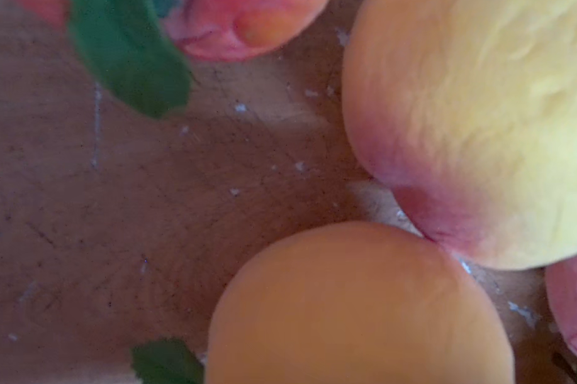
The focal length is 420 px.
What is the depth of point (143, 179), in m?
0.115
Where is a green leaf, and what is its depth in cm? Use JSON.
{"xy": [121, 5], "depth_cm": 7.0}
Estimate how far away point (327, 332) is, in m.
0.076
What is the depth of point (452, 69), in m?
0.074
